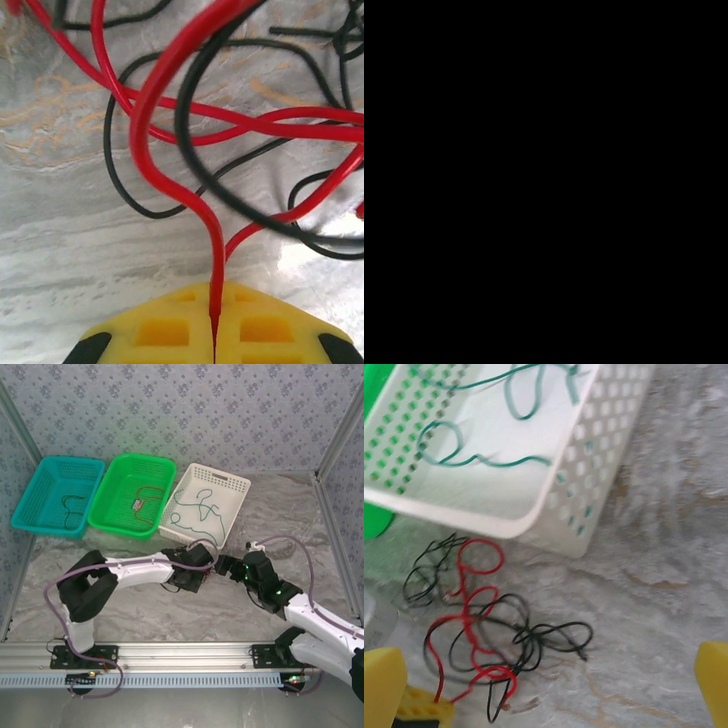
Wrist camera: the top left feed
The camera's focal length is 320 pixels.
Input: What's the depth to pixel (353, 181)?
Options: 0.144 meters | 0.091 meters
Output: 0.091 meters
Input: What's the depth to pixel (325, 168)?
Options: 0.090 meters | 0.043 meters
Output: 0.090 meters
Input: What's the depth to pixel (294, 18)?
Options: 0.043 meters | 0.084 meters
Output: 0.084 meters
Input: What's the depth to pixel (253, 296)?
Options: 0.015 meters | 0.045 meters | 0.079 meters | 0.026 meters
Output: 0.079 meters
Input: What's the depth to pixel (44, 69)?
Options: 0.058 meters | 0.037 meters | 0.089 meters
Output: 0.089 meters
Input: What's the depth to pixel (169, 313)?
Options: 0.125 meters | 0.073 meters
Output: 0.073 meters
